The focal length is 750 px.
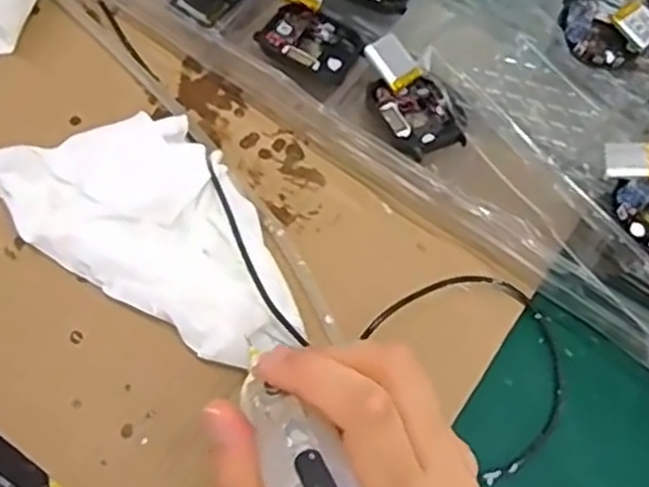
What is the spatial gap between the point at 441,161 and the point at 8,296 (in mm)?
216

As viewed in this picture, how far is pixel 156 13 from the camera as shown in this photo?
15.85 inches

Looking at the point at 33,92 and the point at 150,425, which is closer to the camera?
the point at 150,425

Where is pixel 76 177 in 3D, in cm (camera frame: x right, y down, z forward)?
(-11.5, -3.1, 34.4)

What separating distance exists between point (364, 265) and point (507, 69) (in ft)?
0.39

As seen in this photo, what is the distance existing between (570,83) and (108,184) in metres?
0.23

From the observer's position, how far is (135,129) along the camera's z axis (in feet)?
1.17

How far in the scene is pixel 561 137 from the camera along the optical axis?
362 mm

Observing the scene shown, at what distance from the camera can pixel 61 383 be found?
33.0 cm

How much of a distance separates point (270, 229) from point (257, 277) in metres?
0.03

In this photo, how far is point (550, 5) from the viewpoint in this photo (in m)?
0.39

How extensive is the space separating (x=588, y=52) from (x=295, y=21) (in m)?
0.15

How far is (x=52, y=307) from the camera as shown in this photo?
34.2cm

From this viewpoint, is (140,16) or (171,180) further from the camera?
(140,16)

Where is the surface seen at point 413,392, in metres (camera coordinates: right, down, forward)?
(0.028, 0.048, 0.243)

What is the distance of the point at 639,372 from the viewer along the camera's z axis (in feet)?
1.20

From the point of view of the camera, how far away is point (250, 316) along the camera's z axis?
33.0 cm

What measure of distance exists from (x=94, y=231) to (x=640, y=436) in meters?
0.27

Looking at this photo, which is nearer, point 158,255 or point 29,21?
point 158,255

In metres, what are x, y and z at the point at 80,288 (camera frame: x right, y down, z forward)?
(-0.114, 0.021, 0.346)

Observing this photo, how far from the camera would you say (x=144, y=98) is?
0.39 meters
